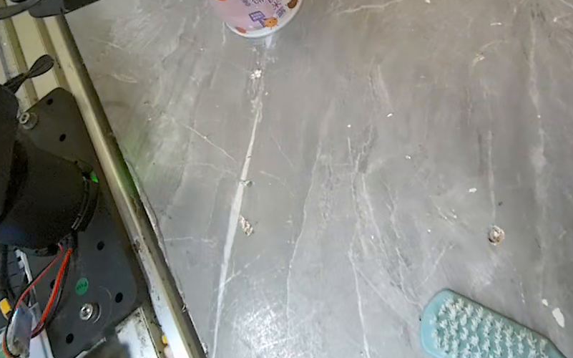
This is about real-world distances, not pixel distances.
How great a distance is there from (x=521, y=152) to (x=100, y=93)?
343 millimetres

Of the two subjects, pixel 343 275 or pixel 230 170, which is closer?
pixel 343 275

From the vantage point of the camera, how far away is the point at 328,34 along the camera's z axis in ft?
1.203

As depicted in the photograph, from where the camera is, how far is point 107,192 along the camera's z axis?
39.1 cm

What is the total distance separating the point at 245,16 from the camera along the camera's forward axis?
1.197ft

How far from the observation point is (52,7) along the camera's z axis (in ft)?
0.748

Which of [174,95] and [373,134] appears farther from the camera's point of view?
[174,95]

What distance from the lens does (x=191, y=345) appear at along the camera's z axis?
34.4 centimetres

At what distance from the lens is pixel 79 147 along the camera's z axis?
1.338 ft

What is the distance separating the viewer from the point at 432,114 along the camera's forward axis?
1.047 feet

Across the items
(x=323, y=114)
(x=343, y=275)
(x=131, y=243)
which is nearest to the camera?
(x=343, y=275)

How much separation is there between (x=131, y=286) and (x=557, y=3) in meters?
0.346

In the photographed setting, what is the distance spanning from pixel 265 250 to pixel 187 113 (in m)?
0.126

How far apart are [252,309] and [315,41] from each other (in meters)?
0.185

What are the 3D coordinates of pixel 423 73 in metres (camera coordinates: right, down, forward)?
(0.098, -0.070, 0.329)

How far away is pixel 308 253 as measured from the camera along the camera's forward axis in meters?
0.328

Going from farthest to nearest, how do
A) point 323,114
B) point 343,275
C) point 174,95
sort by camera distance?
point 174,95
point 323,114
point 343,275

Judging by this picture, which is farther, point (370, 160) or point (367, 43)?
point (367, 43)

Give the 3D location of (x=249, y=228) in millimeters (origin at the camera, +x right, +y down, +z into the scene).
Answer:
(-23, 30, 349)

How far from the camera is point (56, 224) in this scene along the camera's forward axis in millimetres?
367

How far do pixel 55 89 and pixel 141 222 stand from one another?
14.6 centimetres

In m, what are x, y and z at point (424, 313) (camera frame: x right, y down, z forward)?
(0.082, 0.071, 0.288)

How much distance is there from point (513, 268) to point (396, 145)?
0.100m
